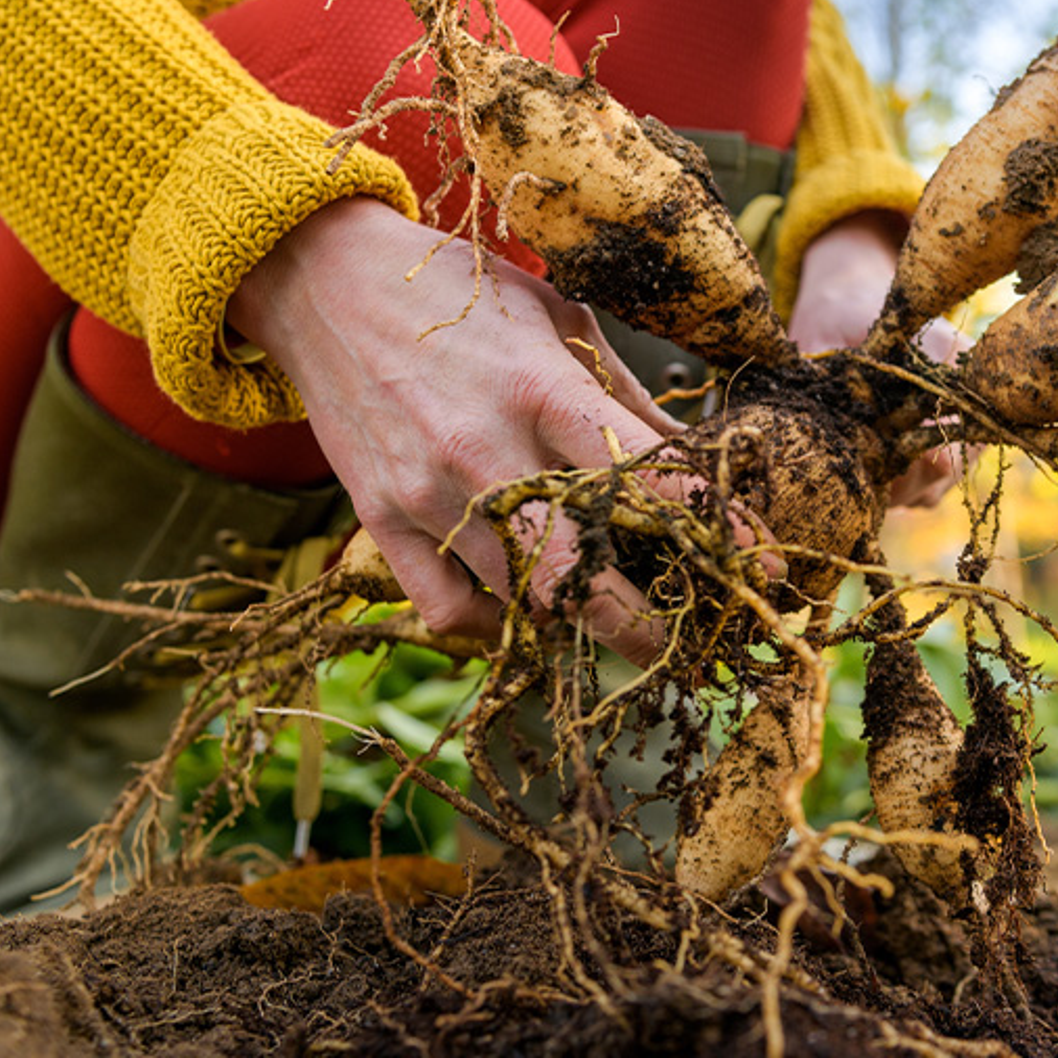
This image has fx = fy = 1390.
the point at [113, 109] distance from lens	46.2 cm
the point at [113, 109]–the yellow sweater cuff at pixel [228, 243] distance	8.4 cm
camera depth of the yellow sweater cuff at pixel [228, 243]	42.1 cm
